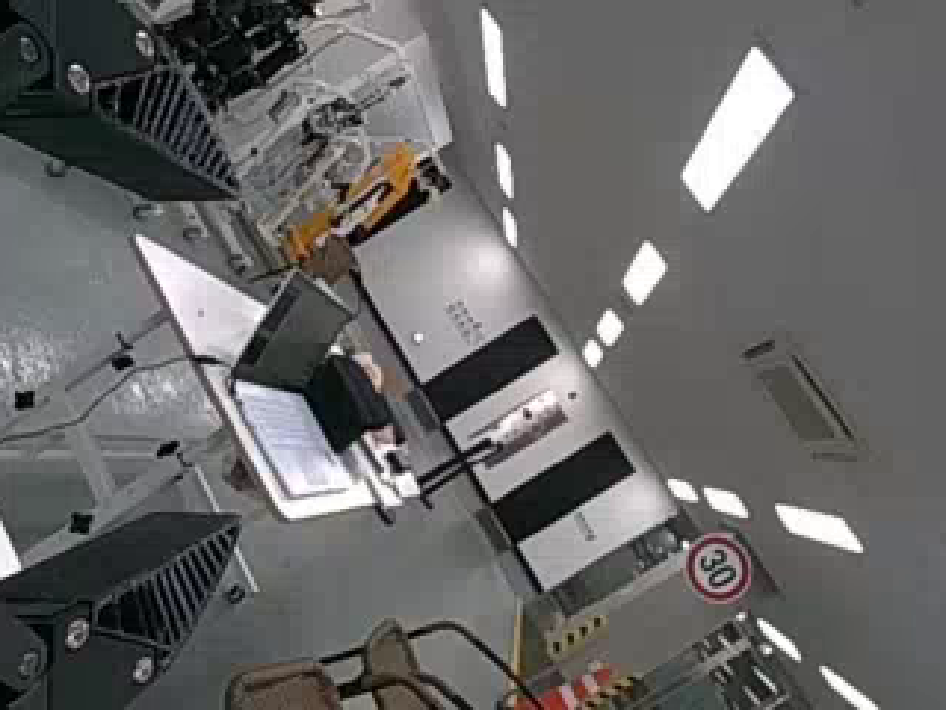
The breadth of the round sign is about 48 cm.
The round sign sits 449 cm from the camera.
